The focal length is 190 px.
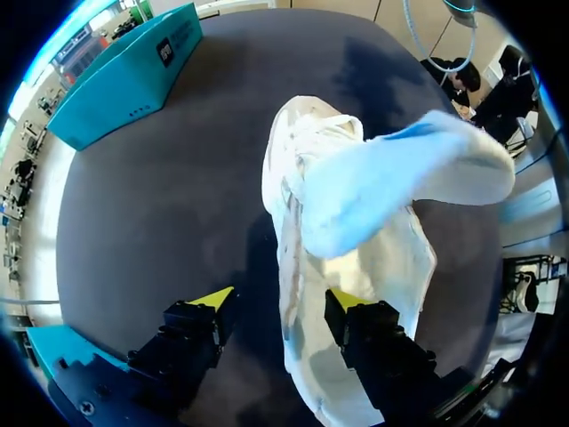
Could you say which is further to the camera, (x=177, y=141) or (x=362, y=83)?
(x=362, y=83)

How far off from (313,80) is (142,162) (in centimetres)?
28.9

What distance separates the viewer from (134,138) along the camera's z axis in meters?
0.219

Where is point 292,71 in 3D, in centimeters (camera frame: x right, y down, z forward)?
(1.6, -24.6, 24.6)

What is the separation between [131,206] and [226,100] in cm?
20.3

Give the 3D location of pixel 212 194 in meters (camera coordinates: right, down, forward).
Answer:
(-0.076, -0.026, 0.195)

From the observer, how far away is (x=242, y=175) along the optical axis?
20.0 cm

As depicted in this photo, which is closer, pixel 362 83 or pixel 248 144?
pixel 248 144

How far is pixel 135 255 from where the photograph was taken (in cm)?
17.8

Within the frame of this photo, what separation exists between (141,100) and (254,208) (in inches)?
10.68

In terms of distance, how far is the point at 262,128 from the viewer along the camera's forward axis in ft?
0.705

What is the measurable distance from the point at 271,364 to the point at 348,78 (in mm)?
423

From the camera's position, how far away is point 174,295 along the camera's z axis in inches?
6.65

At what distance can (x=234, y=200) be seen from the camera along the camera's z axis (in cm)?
19.3

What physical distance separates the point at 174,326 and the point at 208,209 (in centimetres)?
14.1

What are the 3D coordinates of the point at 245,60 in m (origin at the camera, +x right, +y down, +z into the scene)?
(-0.069, -0.296, 0.258)

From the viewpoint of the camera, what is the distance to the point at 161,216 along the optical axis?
189mm

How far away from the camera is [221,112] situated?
0.223 meters

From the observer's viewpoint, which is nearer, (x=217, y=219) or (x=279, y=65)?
(x=217, y=219)

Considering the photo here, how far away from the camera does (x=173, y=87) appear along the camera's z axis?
0.245 metres

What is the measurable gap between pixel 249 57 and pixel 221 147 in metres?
0.231
